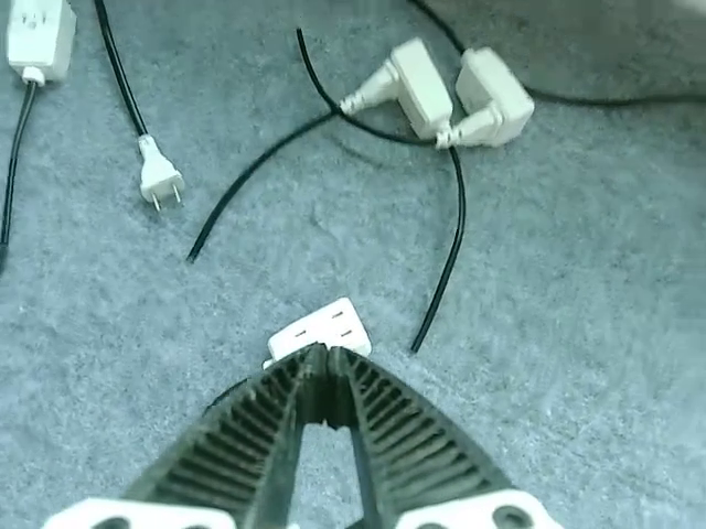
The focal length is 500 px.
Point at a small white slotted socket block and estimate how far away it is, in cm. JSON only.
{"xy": [320, 323], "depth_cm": 26.0}
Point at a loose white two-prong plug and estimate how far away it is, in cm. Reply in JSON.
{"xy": [158, 176], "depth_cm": 28.8}
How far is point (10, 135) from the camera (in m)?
0.300
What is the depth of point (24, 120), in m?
0.300
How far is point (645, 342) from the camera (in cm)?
28.9
